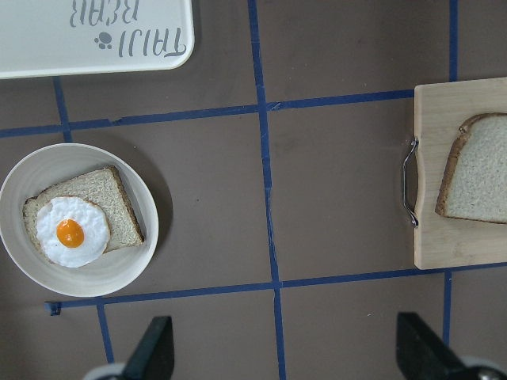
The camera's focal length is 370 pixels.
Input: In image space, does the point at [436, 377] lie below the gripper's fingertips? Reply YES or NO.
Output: YES
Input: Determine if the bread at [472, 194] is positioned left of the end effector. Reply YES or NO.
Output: NO
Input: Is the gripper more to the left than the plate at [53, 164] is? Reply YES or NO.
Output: NO
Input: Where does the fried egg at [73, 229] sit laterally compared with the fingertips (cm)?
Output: Left: 23.6 cm
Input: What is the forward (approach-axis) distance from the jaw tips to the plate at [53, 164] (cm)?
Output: Approximately 29.8 cm
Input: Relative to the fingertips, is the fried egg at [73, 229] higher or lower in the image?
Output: Higher
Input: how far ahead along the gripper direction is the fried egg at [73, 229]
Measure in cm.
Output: Approximately 29.1 cm
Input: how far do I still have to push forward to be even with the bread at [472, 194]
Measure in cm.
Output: Approximately 29.9 cm
